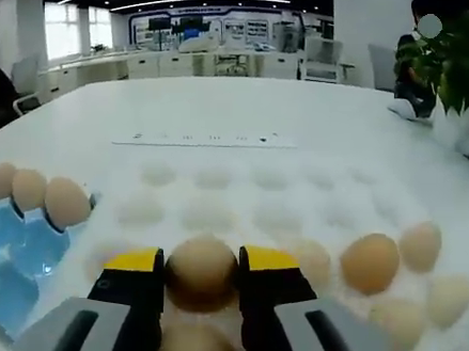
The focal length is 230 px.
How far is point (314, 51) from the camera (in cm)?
237.2
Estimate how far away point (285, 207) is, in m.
0.16
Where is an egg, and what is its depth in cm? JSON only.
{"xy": [67, 204], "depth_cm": 15.2}
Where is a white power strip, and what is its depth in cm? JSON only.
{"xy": [272, 140], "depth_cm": 34.0}
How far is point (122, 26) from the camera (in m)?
5.74
